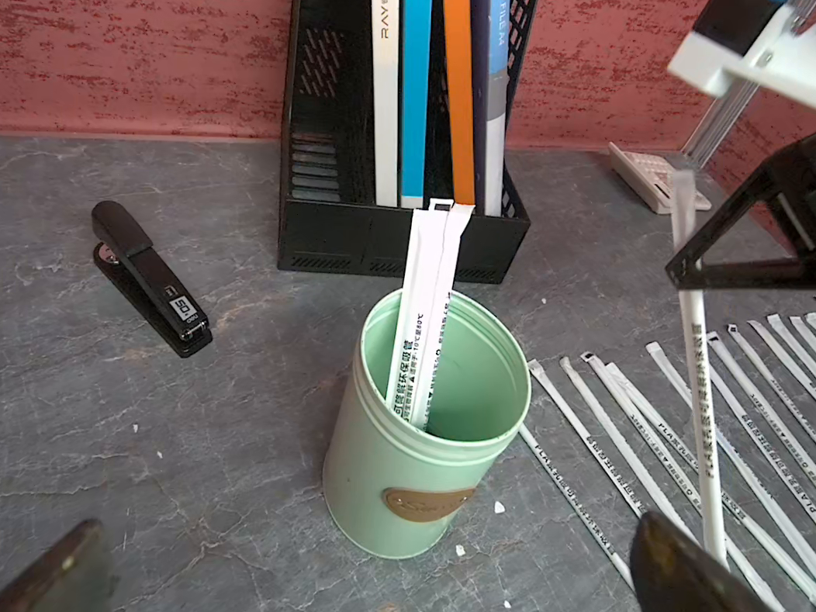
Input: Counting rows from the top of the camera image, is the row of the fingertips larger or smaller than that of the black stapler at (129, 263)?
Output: Larger
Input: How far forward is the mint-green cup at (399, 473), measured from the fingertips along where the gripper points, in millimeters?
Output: Around 152 millimeters
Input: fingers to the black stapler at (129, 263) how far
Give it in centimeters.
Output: Around 41.1 centimeters
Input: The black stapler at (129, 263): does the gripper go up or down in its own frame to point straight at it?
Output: Down
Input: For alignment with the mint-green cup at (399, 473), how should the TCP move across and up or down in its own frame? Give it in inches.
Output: Right by 0.7 inches, down by 6.3 inches
